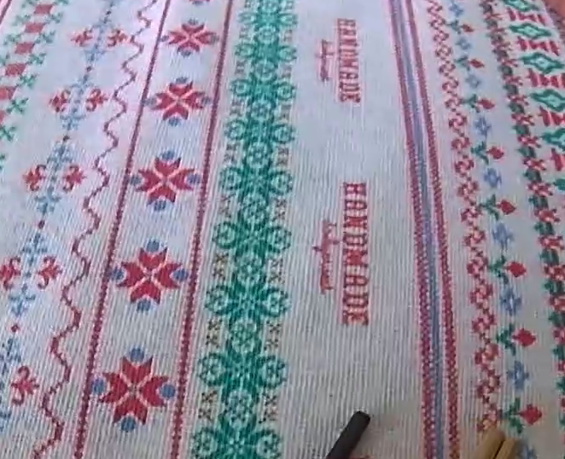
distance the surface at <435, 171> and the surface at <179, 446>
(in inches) 3.9
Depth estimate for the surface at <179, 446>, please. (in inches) 5.0
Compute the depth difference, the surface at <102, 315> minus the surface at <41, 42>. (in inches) -2.2
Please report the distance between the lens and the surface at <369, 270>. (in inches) 6.0
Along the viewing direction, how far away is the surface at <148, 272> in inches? 5.9
